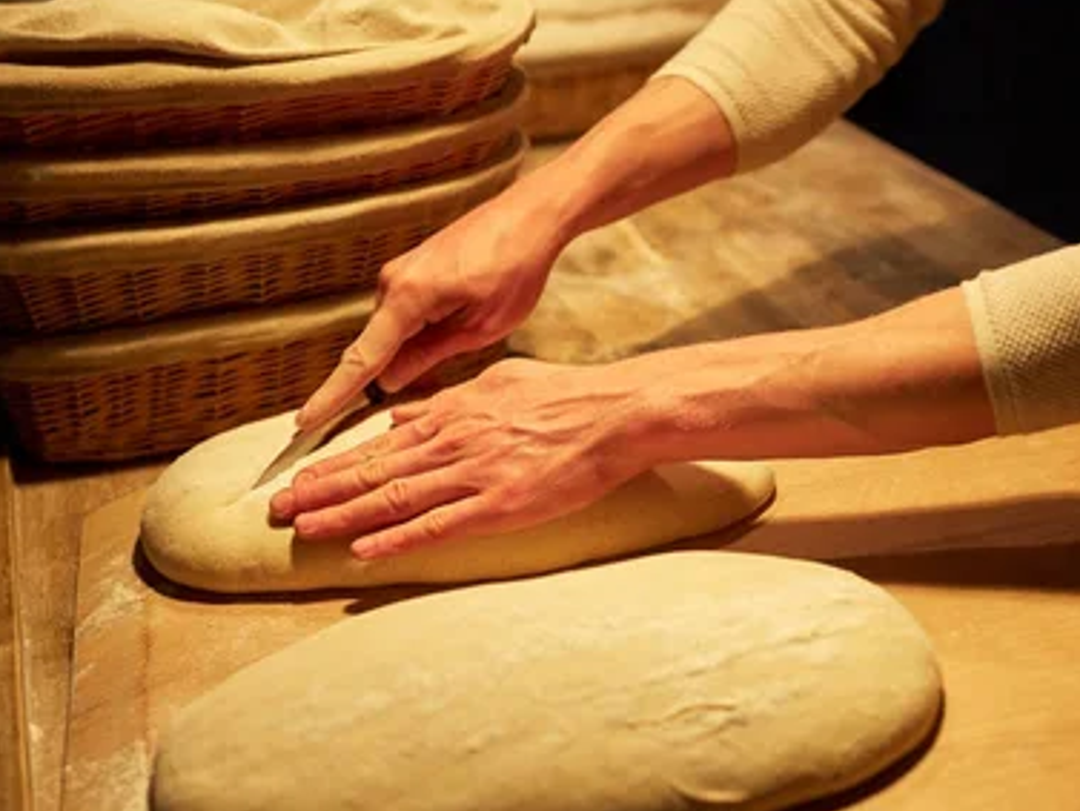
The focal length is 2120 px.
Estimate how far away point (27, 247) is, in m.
1.112
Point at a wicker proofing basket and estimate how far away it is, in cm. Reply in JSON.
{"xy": [201, 87], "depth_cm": 110.3}
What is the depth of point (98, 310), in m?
1.148
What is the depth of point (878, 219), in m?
1.470
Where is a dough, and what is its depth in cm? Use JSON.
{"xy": [548, 723], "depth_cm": 93.0}
